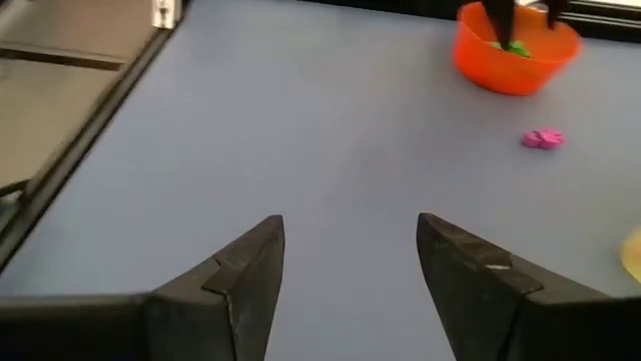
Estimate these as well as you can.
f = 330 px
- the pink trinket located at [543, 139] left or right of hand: Right
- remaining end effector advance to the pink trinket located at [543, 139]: 173 mm
